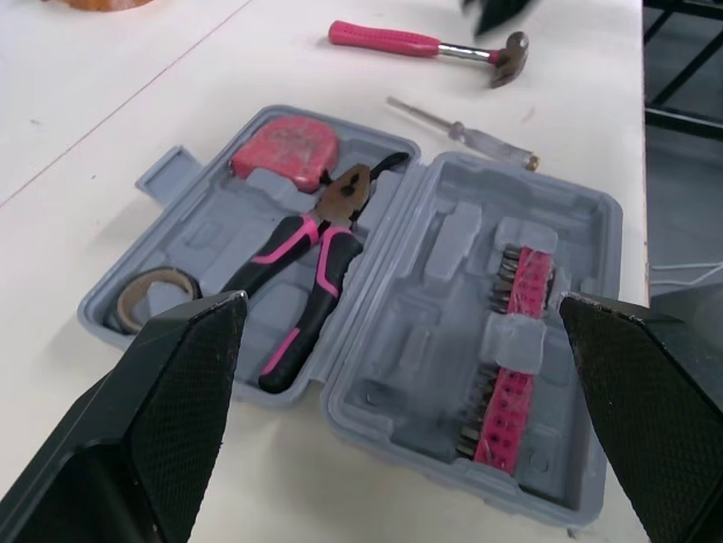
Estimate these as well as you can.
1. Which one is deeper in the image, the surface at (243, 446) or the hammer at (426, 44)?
the hammer at (426, 44)
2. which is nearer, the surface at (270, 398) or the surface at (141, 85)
the surface at (270, 398)
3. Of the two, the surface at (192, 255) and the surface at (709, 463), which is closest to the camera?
the surface at (709, 463)
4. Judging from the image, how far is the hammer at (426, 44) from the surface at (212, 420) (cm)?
40.0 cm
